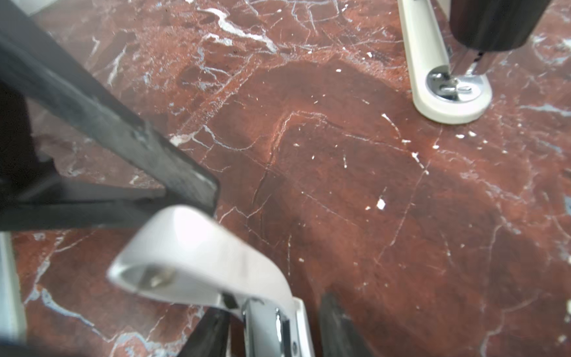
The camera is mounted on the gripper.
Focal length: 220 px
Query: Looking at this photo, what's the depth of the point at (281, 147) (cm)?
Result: 14.1 centimeters.
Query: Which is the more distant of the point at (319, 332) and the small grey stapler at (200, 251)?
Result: The point at (319, 332).
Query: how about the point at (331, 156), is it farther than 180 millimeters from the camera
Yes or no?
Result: No.
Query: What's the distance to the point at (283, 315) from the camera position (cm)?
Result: 8.1 centimeters.
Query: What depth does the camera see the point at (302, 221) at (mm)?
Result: 118 millimeters.
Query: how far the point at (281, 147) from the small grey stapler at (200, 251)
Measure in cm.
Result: 9.9 centimeters.
